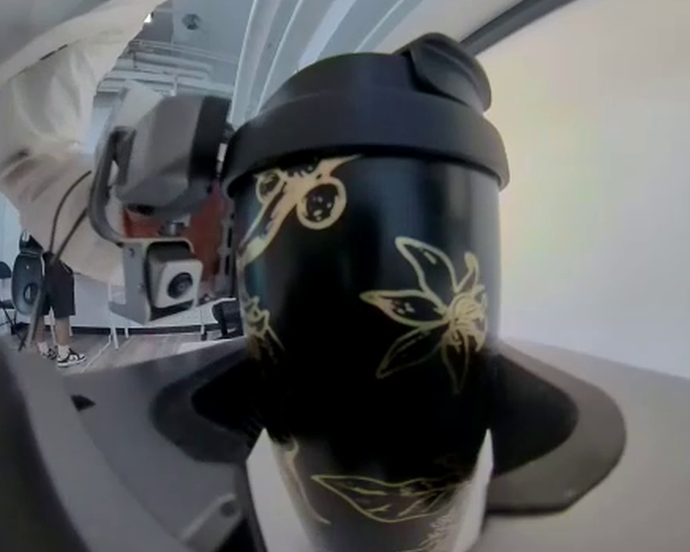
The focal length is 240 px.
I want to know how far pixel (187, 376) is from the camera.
About 8.2 cm

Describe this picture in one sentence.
A black tumbler with gold plant drawings and a black lid is seen close up between dark gripper fingers, with a camera-like device and a person's legs in the background on the left.

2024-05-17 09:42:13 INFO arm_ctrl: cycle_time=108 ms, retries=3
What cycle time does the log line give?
108 ms

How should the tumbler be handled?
Grip it gently around the body and keep it upright in case there is liquid inside.

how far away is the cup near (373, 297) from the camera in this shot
About 6.7 cm

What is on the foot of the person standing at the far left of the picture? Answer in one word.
Shoe

